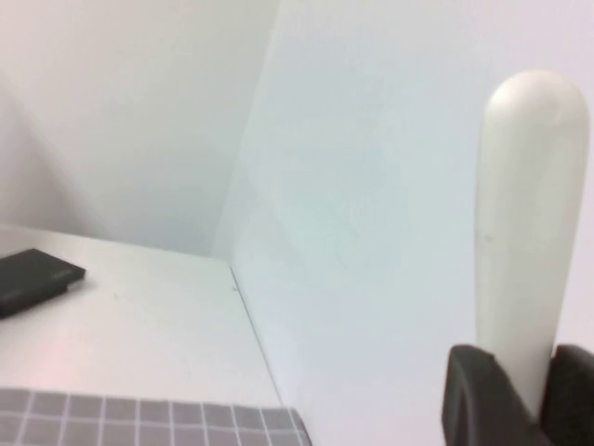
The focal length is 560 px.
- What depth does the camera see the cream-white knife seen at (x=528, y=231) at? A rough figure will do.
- Roughly 12 centimeters from the viewpoint.
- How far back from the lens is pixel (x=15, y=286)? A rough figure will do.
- It's 80 centimeters away.
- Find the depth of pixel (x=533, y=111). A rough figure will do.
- 11 centimeters from the camera.
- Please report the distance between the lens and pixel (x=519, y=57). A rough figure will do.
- Maybe 43 centimeters.
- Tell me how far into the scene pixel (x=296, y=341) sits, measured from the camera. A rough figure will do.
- I'd estimate 78 centimeters.
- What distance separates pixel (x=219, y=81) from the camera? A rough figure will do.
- The camera is 108 centimeters from pixel (x=219, y=81).
